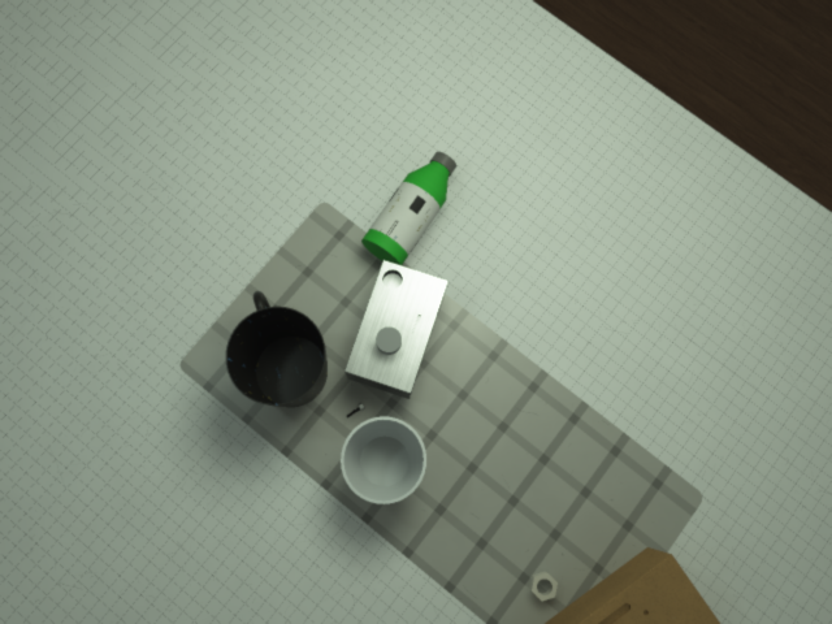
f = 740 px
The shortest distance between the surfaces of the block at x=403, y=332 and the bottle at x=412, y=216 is 0.9 cm.
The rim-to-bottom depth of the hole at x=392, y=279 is 1.7 cm.
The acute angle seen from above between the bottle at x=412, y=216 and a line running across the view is 57 degrees.
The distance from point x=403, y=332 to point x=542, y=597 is 31.8 cm.
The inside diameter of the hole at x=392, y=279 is 2.2 cm.
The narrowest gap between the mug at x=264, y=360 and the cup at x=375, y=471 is 5.6 cm.
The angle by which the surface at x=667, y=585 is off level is 0 degrees.
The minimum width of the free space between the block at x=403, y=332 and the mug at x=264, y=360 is 1.9 cm.
